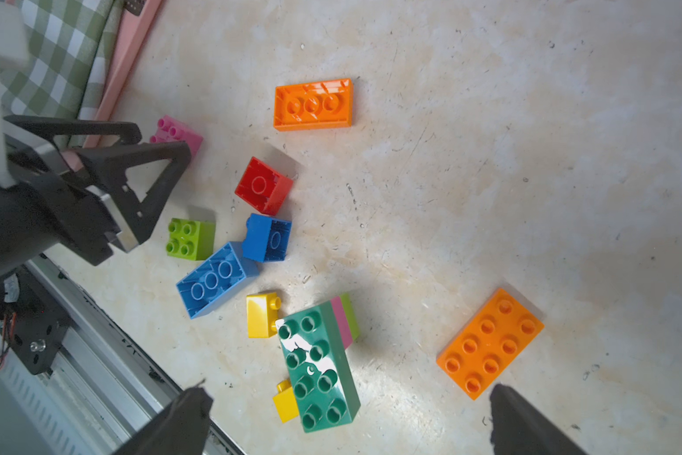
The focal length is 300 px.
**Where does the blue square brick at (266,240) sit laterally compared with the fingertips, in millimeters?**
62 millimeters left

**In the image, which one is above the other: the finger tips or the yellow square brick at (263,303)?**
The yellow square brick at (263,303)

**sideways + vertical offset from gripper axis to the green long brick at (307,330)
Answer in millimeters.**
25 millimeters left and 39 millimeters down

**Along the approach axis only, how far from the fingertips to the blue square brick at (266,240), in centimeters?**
12.4 centimeters

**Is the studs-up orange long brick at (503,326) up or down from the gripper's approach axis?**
Down

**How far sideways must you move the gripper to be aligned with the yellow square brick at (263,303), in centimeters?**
6.9 centimeters left

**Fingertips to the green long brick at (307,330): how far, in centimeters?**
7.9 centimeters

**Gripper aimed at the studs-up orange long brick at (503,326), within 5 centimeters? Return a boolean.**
False

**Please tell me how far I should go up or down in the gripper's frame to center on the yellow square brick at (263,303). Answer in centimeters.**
6.6 centimeters down

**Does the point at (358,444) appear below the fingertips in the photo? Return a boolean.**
True

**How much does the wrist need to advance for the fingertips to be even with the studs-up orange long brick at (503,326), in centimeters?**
7.7 centimeters

